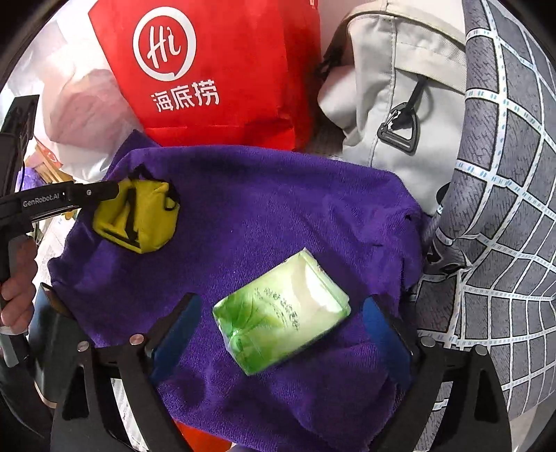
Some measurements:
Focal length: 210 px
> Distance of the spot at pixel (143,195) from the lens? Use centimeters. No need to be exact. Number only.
19
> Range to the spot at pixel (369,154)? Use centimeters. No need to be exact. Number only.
16
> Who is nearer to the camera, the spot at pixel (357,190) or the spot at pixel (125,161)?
spot at pixel (357,190)
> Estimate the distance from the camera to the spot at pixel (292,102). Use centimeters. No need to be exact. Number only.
16
